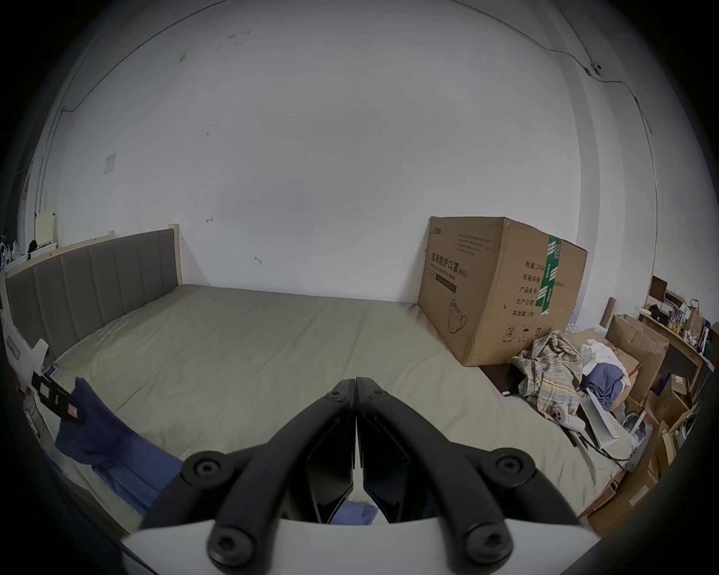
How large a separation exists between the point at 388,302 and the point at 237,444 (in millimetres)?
1002

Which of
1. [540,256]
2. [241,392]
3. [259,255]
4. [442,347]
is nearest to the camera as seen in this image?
[241,392]

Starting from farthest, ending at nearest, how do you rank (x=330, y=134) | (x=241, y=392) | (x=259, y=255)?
(x=259, y=255) > (x=330, y=134) > (x=241, y=392)

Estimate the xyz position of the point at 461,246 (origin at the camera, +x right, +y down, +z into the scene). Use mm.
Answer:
(394, -159, 758)

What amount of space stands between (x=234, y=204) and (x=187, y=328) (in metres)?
0.72

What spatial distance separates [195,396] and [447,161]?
1.42 metres

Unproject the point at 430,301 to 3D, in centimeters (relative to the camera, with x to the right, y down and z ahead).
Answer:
(35.1, 6.7, 101.7)

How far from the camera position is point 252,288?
1151 millimetres

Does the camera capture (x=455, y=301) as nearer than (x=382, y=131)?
Yes

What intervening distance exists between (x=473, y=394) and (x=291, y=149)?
4.277ft

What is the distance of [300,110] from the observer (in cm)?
85.4

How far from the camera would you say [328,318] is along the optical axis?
89.6 centimetres

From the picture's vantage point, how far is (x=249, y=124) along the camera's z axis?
0.85m

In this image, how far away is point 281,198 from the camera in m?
1.01

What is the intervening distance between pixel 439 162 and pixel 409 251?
525 mm

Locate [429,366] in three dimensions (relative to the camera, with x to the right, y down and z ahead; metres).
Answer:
(0.225, 0.254, 0.634)

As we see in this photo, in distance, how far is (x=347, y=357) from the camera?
0.64 meters

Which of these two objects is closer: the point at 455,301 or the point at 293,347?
the point at 293,347

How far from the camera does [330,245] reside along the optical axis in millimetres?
1094

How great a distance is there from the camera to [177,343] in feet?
1.76

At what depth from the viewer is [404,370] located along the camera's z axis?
0.61m

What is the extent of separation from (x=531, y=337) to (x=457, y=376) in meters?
0.36

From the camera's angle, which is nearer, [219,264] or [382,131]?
[382,131]
